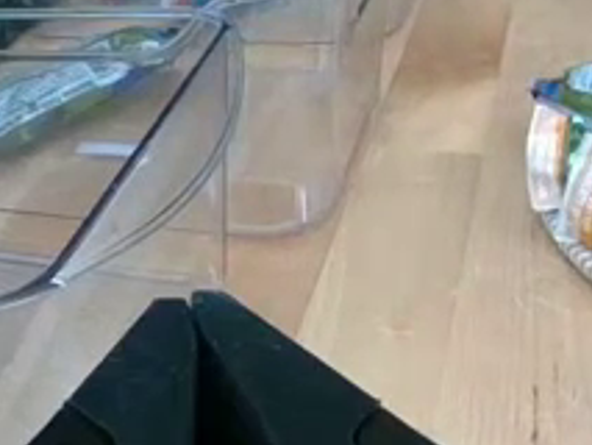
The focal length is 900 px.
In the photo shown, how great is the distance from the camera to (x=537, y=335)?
12.48 inches

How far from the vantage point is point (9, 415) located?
29.5 cm

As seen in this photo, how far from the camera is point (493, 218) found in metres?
0.369

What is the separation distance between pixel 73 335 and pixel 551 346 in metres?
0.161

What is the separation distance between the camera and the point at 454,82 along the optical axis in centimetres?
46.1

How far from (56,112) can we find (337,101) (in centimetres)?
16.2

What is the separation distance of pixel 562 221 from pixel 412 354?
0.077 metres

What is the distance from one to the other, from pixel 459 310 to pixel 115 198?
0.490 feet

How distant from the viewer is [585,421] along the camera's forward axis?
0.943 feet

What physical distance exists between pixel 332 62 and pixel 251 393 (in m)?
0.271

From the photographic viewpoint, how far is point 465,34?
1.653ft

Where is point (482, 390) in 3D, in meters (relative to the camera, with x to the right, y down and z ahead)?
(0.054, 0.051, 0.297)

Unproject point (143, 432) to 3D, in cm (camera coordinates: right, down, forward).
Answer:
(-1.2, 1.6, 7.0)

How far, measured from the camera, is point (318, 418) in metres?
0.076

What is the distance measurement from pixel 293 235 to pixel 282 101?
5.5 cm

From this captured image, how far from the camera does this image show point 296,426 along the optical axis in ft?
0.243

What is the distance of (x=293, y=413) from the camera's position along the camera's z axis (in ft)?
0.252

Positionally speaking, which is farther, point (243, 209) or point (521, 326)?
point (243, 209)

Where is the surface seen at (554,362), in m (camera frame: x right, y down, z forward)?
(0.077, 0.043, 0.306)
